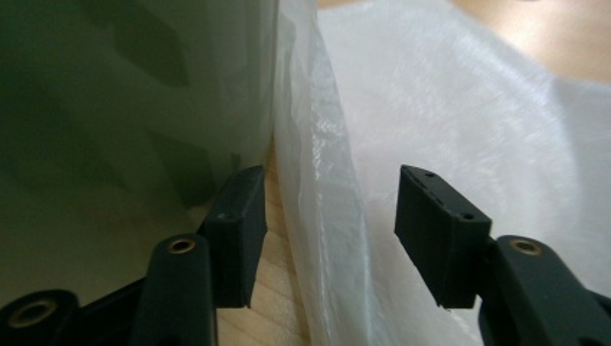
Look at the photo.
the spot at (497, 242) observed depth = 67 millimetres
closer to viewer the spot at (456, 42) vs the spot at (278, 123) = The spot at (278, 123)
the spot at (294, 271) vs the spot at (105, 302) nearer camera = The spot at (105, 302)
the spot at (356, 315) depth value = 109 millimetres
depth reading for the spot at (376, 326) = 108 millimetres
